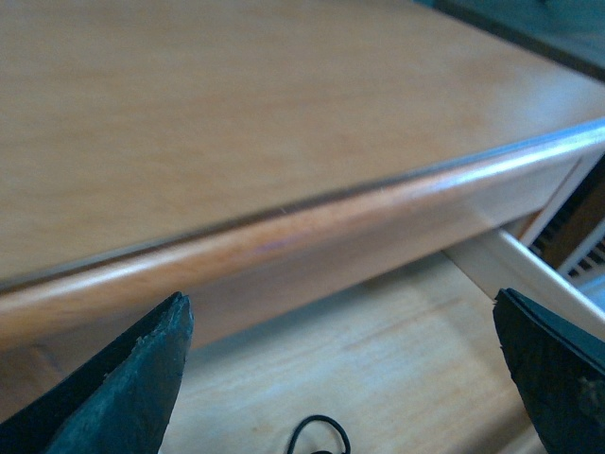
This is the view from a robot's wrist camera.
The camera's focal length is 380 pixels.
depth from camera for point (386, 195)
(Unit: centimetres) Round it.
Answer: 19 centimetres
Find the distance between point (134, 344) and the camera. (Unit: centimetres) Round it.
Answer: 8 centimetres
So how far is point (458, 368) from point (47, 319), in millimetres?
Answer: 344 millimetres
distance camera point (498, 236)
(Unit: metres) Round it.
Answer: 0.36 metres
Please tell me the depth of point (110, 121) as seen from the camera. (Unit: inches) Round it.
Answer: 8 inches
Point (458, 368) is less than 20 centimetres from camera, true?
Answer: no
